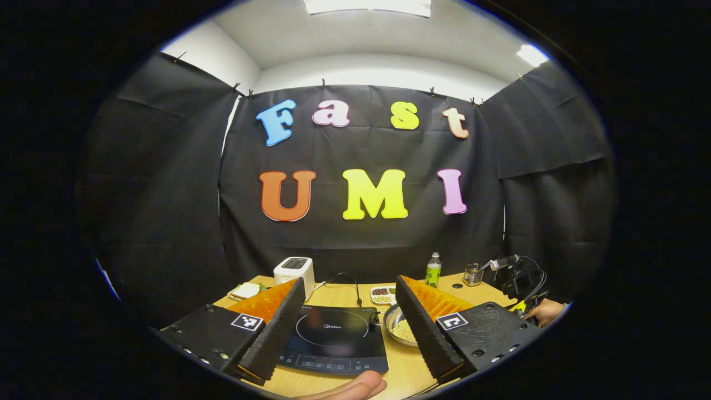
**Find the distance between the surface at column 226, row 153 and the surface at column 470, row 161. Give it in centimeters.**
149.0 centimeters.

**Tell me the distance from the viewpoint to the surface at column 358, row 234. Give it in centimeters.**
88.3 centimeters.

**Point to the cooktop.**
column 333, row 336

